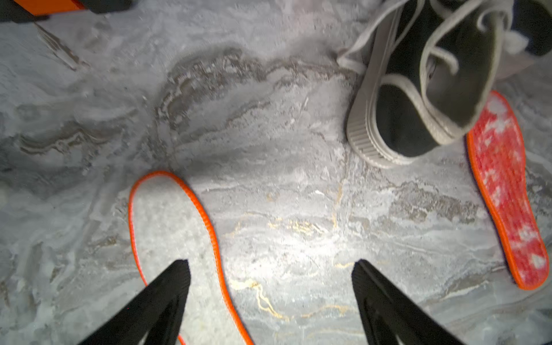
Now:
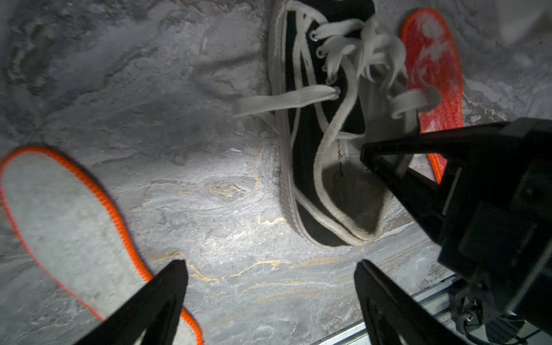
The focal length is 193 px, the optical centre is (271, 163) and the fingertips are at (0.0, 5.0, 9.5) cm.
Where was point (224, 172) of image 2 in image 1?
[307, 212]
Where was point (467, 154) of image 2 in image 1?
out of view
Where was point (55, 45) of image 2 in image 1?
[196, 93]
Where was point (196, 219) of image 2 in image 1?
[278, 253]
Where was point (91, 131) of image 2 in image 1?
[207, 162]
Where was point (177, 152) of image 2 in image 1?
[271, 188]
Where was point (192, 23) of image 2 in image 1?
[299, 86]
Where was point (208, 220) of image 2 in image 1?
[288, 256]
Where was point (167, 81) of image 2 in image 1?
[273, 128]
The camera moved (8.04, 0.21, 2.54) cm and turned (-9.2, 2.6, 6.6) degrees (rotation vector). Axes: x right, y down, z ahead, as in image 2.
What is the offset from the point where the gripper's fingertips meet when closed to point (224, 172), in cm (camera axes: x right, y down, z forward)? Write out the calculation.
In image 1: (307, 212)
Lens distortion: small
Corrected for the turn = (307, 212) rotated by (9.2, -2.6, -6.6) degrees = (301, 176)
Parallax in x = 301 - 224 = 77 px
Pixels from centre = 301 - 271 = 30 px
Depth = (focal length × move right - pixels from centre × move ahead) / parallax = (193 × 8.04 - 30 × 2.54) / 77 = (1551.72 - 76.2) / 77 = 1475.52 / 77 = 19.2 cm
Right of the camera = (x - centre x) × depth / focal length = (224 - 271) × 19.2 / 193 = -4.7 cm
Down from the camera = (y - centre y) × depth / focal length = (172 - 163) × 19.2 / 193 = 0.9 cm
Offset = (right, down, depth) - fingertips = (-4.7, 0.9, 19.2) - (0.0, 5.0, 9.5) = (-4.7, -4.1, 9.7) cm
If I closed now, would that point be between the fingertips? no
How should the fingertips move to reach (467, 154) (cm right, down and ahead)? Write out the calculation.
In image 1: out of view, so can't triangulate
Estimated depth ≈ 10.3 cm
Right of the camera = (x - centre x) × depth / focal length = (467 - 271) × 10.3 / 193 = 10.5 cm
Down from the camera = (y - centre y) × depth / focal length = (154 - 163) × 10.3 / 193 = -0.5 cm
Offset = (right, down, depth) - fingertips = (10.5, -0.5, 10.3) - (0.0, 5.0, 9.5) = (10.5, -5.5, 0.8) cm
If I closed now, would that point be between the fingertips? no
